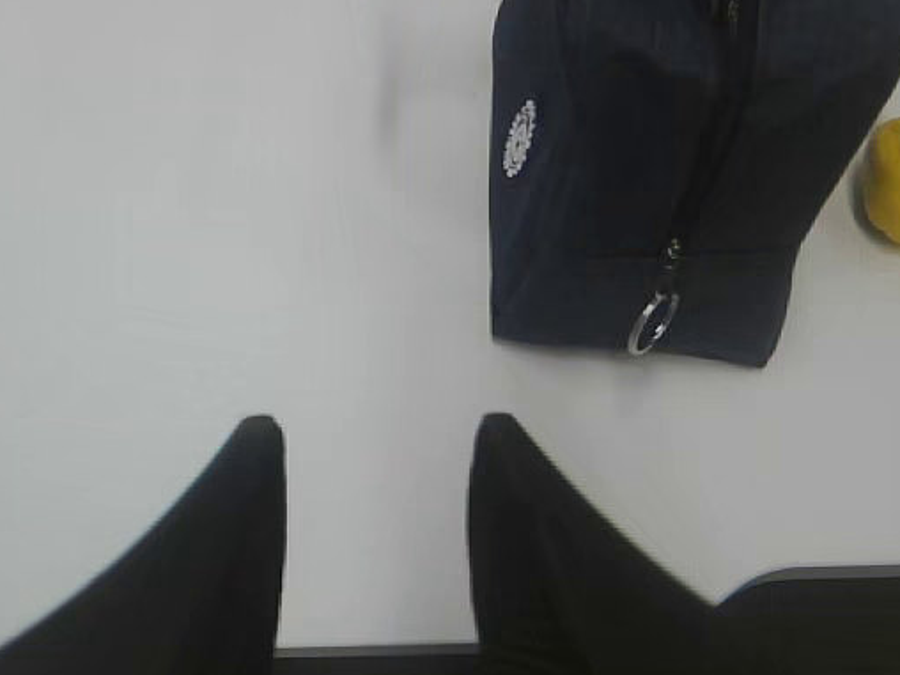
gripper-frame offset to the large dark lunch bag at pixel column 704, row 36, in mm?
Move the gripper 109 mm to the right, 37 mm up and 194 mm forward.
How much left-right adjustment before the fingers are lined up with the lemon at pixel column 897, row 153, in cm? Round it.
About 26 cm to the right, I think.
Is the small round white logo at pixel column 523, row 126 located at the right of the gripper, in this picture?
Yes.
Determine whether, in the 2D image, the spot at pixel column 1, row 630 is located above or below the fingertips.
The spot at pixel column 1, row 630 appears below the fingertips in the 2D image.
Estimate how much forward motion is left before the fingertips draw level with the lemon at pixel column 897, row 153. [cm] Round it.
About 32 cm along the axis.
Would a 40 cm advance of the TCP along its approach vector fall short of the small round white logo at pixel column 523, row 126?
No.
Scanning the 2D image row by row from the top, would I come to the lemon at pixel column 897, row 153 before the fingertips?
Yes.
